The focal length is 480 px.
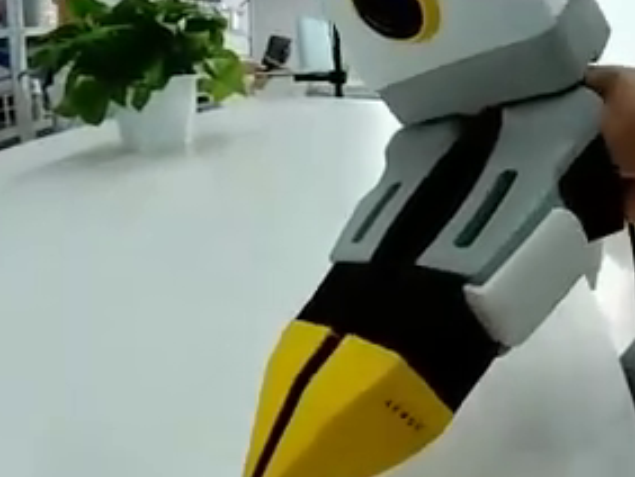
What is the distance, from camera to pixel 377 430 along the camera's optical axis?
94mm

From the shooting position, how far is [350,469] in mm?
96

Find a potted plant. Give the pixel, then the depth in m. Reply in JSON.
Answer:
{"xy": [136, 50], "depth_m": 0.666}

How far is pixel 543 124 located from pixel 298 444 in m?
0.099

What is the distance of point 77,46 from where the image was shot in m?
0.640

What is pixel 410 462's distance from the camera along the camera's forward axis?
165mm

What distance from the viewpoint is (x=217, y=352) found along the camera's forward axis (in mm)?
231

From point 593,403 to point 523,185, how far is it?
15.8 cm

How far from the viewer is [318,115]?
1.233m

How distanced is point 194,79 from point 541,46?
734 millimetres

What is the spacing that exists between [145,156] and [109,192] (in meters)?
0.225

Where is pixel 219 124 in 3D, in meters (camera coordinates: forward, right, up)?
(1.078, -0.223, 0.271)

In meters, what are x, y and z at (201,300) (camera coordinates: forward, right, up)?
(0.282, -0.071, -0.037)

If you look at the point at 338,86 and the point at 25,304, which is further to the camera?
the point at 338,86

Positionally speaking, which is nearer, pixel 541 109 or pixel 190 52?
pixel 541 109

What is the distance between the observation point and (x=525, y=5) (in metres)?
0.101

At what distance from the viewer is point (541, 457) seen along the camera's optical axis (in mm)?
165

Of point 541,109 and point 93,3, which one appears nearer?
point 541,109
